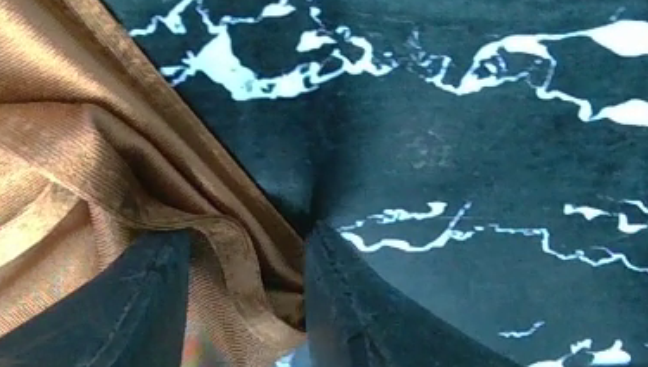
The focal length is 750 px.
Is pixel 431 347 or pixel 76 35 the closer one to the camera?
pixel 431 347

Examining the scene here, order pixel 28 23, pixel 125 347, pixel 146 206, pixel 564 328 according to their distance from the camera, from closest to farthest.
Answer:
pixel 125 347, pixel 28 23, pixel 146 206, pixel 564 328

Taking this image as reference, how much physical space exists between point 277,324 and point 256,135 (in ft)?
0.143

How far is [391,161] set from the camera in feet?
0.482

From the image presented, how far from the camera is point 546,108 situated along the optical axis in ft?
0.470

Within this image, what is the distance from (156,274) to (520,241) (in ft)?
0.271

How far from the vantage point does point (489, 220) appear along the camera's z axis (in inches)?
6.13

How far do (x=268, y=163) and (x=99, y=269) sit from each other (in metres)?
0.041

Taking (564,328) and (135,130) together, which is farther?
(564,328)

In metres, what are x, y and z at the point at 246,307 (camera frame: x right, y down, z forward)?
(-0.017, 0.026, 0.158)

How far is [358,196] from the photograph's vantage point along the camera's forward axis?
0.495ft

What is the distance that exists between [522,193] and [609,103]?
0.077ft

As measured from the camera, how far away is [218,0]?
12.8 centimetres

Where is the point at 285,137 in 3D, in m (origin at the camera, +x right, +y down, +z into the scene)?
(-0.007, -0.009, 0.143)

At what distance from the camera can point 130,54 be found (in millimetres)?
130

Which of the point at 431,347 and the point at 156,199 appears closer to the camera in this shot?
the point at 431,347

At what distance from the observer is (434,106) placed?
0.141 metres

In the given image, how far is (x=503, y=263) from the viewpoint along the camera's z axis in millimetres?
162

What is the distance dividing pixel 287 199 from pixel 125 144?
3.4 cm

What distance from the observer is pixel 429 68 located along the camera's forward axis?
137mm

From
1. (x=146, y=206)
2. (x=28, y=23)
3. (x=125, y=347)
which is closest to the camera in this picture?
(x=125, y=347)

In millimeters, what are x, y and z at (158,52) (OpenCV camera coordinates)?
(-30, -24, 132)
